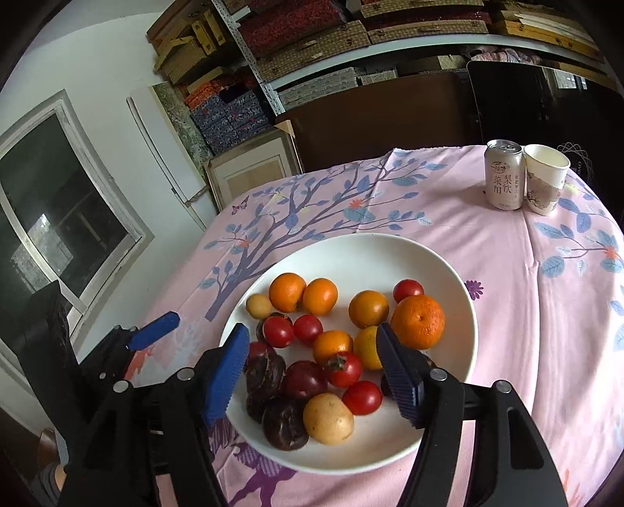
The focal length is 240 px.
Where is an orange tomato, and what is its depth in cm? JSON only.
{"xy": [321, 293], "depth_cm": 24.6}
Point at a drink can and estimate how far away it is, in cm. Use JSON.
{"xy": [506, 171], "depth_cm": 21.8}
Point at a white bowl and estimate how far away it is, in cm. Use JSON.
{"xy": [373, 261], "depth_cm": 27.3}
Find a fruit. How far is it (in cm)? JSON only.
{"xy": [417, 323], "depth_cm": 17.0}
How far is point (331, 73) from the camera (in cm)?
83.7
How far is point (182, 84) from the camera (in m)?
1.06
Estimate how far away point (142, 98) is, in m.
0.88
